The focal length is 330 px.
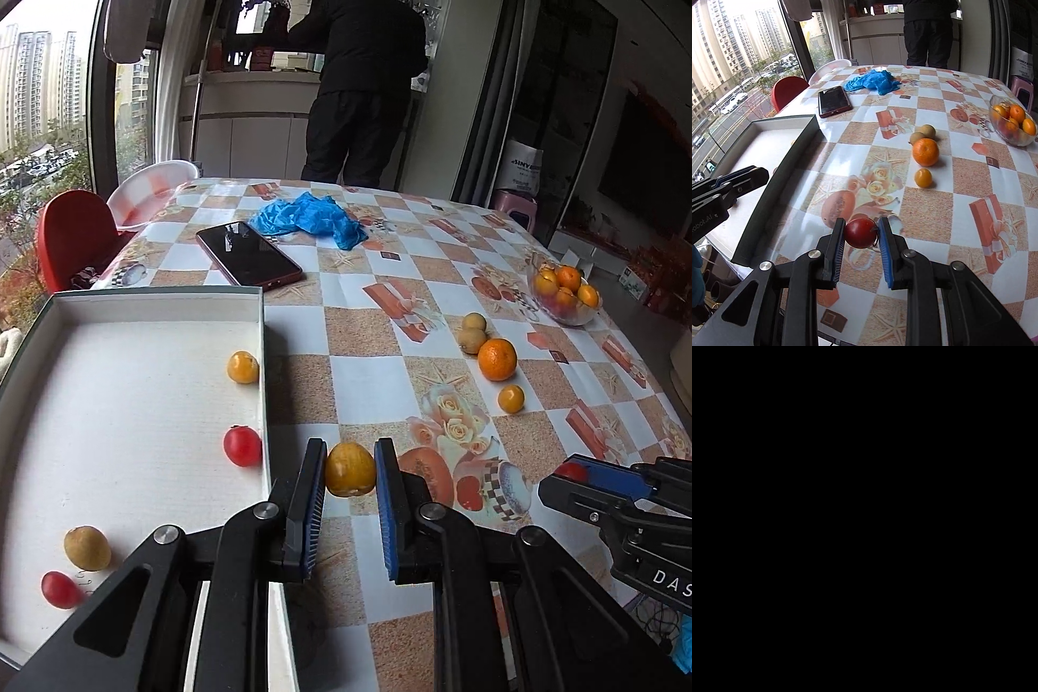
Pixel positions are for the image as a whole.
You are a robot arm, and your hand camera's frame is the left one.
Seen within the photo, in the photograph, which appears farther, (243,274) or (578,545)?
(243,274)

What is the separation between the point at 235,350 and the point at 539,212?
8.116 feet

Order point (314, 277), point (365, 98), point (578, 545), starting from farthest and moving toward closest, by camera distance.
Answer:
point (365, 98) → point (314, 277) → point (578, 545)

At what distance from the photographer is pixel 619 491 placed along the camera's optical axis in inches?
4.45

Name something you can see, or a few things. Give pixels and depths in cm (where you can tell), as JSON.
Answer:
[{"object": "brownish fruit", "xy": [86, 547]}, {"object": "small yellow fruit", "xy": [350, 469], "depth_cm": 10.8}]

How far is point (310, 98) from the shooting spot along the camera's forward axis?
122.5cm

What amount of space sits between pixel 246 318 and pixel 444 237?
1.252 feet

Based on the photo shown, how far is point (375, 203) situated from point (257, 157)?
46.03 inches

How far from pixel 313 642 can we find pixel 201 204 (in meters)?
0.572

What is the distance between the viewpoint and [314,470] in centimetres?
9.8

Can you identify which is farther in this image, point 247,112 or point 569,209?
point 569,209

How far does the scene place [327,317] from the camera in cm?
30.4

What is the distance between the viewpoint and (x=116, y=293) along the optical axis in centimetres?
23.2

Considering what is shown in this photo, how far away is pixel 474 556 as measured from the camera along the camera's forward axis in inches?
2.30

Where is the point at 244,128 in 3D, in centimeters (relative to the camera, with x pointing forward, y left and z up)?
(127.2, 48.9, 105.3)

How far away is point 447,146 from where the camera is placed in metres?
1.357

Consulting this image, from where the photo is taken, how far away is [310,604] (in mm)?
131

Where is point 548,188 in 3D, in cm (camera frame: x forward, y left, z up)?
(183.2, -144.0, 115.3)
